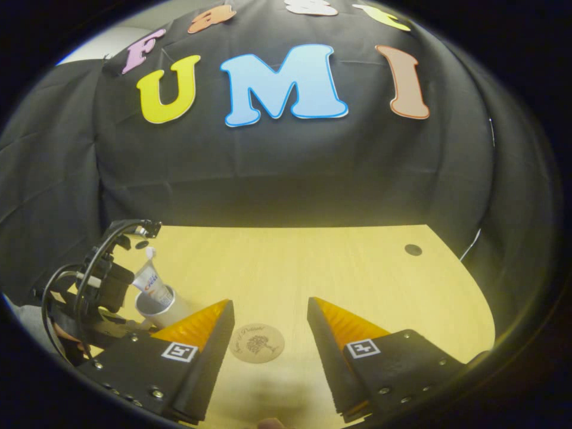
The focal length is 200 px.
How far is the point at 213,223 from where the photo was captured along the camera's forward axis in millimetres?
671

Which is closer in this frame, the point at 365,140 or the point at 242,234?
the point at 365,140

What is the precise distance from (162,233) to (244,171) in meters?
0.386

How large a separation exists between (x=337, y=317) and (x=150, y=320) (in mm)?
257

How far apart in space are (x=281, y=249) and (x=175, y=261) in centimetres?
28.8

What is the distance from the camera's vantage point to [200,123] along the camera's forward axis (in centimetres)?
51.8

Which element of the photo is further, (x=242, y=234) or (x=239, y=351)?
(x=242, y=234)

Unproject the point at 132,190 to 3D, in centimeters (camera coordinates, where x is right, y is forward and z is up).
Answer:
(-65.5, 62.3, 12.3)

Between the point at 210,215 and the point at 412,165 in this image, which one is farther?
the point at 210,215

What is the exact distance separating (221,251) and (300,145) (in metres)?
0.391

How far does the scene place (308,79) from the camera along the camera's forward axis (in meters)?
0.392

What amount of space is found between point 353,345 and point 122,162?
94.7 cm

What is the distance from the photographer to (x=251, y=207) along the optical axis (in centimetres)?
61.6

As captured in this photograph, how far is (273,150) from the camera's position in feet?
1.712

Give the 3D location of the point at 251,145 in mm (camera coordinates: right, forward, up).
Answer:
(-100, 528, 235)

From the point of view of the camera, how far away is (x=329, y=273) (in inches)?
15.36

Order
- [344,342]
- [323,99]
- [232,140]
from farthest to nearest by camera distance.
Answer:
[232,140] > [323,99] > [344,342]

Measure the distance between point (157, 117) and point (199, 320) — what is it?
0.766m

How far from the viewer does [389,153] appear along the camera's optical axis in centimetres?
45.1

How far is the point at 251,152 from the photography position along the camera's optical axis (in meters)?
0.537

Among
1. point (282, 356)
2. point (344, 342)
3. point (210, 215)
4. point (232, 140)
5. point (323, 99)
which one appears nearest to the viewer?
point (344, 342)

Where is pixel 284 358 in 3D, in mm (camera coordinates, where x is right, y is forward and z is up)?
(5, 205, -240)

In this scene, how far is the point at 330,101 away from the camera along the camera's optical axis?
1.344 feet
